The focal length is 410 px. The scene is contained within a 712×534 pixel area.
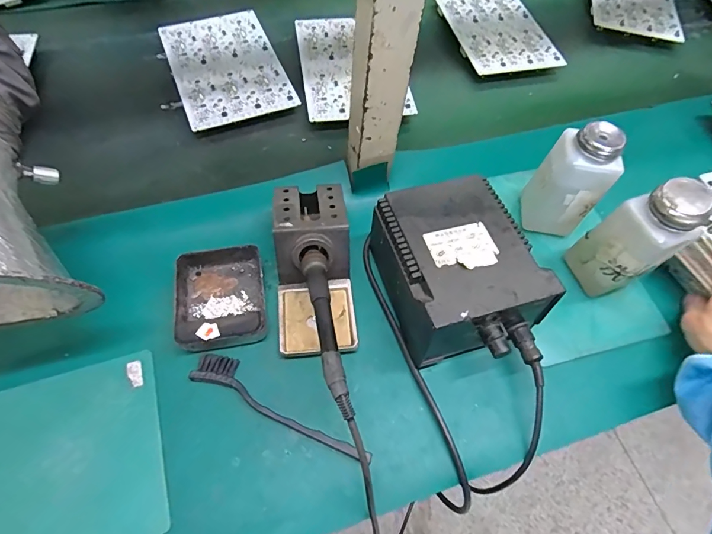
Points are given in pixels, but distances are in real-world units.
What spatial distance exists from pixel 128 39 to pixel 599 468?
4.283ft

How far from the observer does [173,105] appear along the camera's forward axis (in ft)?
1.69

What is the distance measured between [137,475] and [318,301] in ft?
0.64

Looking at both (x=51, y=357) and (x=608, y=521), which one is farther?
(x=608, y=521)

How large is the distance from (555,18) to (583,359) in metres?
0.55

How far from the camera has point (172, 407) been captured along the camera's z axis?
34.2cm

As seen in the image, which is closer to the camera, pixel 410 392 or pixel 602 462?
pixel 410 392

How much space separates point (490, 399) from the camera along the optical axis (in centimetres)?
36.5

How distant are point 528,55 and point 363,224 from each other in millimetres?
375

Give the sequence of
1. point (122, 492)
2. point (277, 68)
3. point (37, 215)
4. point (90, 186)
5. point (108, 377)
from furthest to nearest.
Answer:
1. point (277, 68)
2. point (90, 186)
3. point (37, 215)
4. point (108, 377)
5. point (122, 492)

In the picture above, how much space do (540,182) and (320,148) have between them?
0.25m

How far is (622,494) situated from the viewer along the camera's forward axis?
3.201 feet

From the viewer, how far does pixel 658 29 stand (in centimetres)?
62.0

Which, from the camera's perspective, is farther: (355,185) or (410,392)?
(355,185)

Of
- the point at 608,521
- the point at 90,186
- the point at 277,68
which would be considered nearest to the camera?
the point at 90,186

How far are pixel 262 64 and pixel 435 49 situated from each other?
24.9 centimetres

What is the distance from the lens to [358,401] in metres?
0.35

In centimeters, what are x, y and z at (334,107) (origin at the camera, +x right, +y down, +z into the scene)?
(-2.6, -20.0, 50.8)

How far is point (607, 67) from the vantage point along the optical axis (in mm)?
594

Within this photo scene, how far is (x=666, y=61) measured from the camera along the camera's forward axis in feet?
1.99

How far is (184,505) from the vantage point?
0.31 metres

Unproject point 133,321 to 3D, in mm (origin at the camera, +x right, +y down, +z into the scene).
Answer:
(-208, 51, 379)

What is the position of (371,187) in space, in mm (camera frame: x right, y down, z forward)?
(17, -87, 445)
